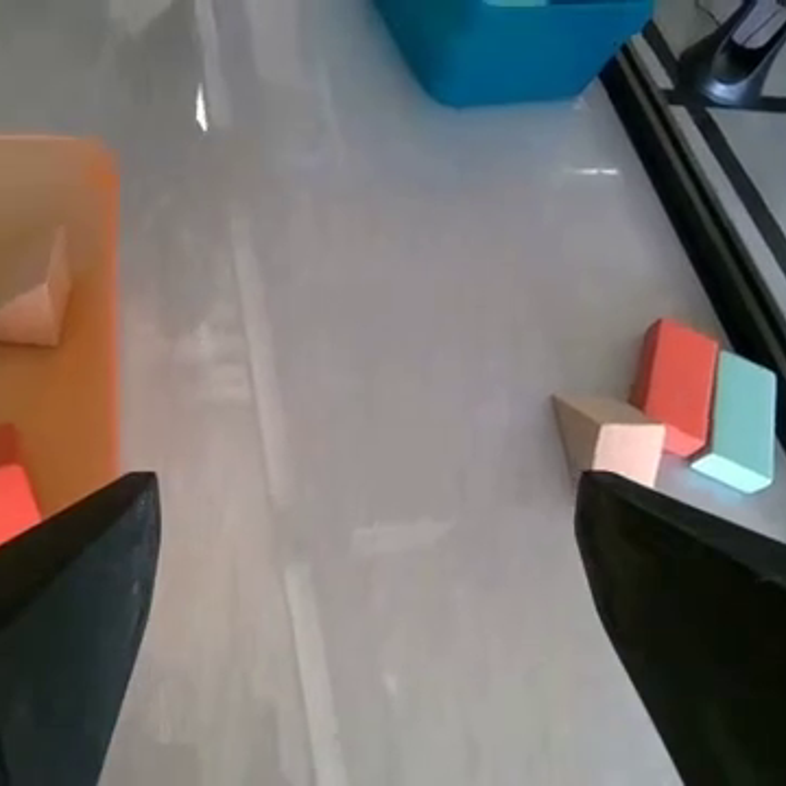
Q1. If this image were displayed mirrored, would the red block at (675, 374) show up on the left or right half?
A: right
B: left
A1. B

Q2. Sliding the light-blue block at (734, 461) straight sideways out of the frame, which way is the longer trip, left or right?
A: right
B: left
A2. B

